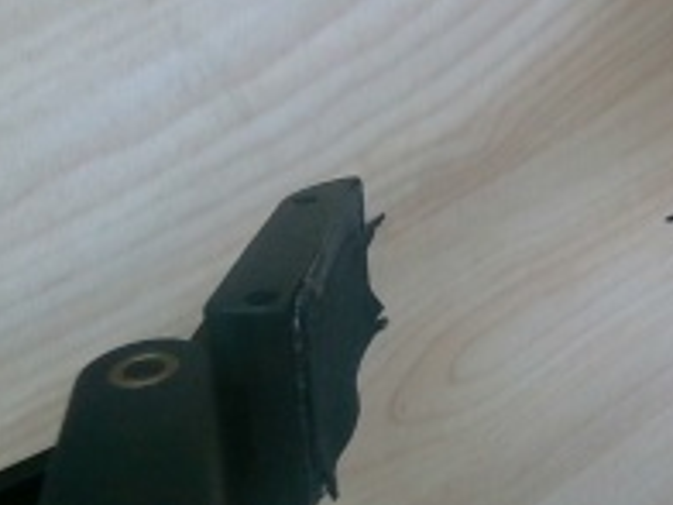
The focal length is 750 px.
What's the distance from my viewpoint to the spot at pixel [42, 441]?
0.232 m
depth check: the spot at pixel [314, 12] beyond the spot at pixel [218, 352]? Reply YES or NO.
YES
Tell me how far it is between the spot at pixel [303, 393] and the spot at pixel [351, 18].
0.180 m
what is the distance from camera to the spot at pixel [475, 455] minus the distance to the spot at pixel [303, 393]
0.139 m
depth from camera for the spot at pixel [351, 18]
0.240 m
